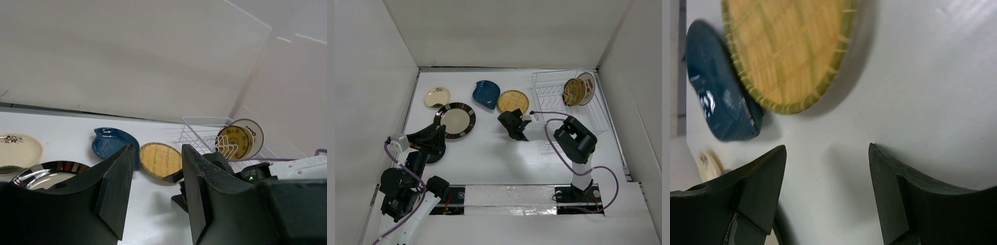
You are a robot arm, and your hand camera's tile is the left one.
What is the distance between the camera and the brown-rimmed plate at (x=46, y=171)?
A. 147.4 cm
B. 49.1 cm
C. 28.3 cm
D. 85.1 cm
B

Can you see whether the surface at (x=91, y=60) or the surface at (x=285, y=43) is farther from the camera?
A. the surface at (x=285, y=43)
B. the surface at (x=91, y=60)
A

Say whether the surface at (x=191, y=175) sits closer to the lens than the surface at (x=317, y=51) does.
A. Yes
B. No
A

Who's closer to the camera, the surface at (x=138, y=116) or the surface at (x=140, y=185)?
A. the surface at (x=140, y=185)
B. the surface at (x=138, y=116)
A

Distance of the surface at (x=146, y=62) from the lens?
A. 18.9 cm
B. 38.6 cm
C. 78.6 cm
C

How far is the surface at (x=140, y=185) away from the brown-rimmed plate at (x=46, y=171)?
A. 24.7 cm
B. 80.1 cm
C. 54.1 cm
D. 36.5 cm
A

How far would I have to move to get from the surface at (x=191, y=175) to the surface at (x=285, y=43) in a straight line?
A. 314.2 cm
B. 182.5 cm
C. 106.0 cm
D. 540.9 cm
C

